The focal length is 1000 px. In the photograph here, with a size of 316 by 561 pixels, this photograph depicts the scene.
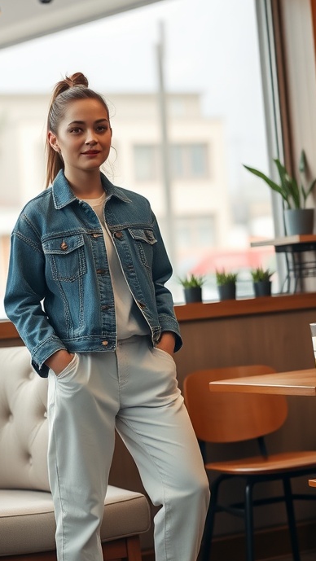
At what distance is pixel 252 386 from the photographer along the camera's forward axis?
279 cm

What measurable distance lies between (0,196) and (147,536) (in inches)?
59.4

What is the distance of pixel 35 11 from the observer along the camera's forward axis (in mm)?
4259

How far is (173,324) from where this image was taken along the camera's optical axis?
2.62 m

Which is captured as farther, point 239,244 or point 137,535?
point 239,244

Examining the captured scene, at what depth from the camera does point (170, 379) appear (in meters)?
2.54

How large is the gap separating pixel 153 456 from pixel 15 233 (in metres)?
0.67

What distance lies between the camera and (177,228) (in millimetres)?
4287

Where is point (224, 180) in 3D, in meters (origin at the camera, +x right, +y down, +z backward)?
(0.29, -0.44, -4.38)

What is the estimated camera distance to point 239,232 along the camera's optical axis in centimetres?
434

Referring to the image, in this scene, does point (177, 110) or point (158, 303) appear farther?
point (177, 110)

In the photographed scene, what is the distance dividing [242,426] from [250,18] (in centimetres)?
181

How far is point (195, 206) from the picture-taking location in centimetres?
434

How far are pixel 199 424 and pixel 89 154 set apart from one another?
1.39m

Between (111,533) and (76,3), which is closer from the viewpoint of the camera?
(111,533)

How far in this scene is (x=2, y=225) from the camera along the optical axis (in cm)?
409

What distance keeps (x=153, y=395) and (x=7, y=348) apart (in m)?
0.95

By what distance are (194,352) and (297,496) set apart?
66 centimetres

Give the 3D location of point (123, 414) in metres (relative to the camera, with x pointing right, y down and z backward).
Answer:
(-0.09, 0.34, -2.53)

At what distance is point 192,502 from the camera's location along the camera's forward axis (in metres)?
2.46

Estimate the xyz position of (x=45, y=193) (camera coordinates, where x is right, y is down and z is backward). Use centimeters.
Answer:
(-29, -22, -257)
